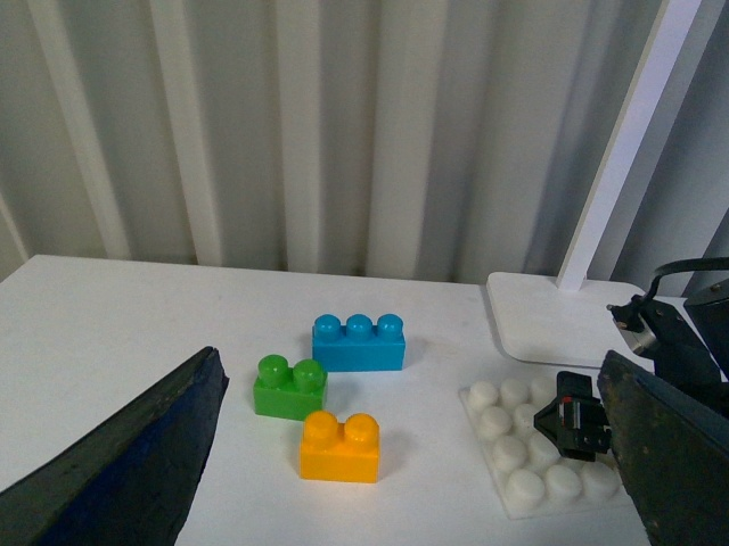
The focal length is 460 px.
**Question:** Range to the point at (428, 196)? (Unit: meters) No need to be exact.
**Answer:** 0.63 m

**Question:** From where this photo was taken, how far away is the point at (243, 329)? (Unit: meters) No need to be exact.
**Answer:** 0.55 m

**Question:** For this image, determine the depth of the point at (655, 465). (Unit: meters) No need to be exact.
**Answer:** 0.08 m

